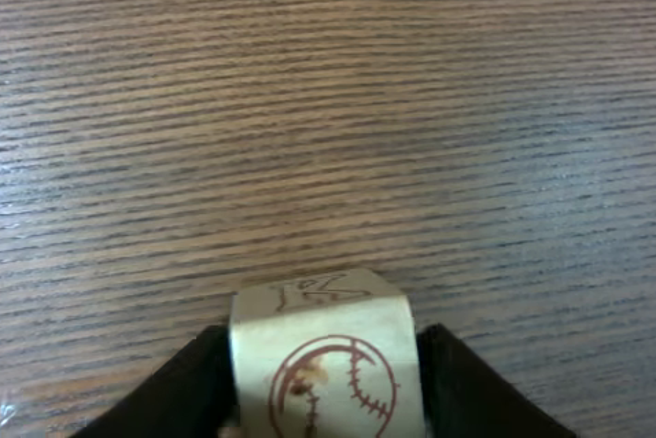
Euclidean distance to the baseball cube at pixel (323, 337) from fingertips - 0.8 in
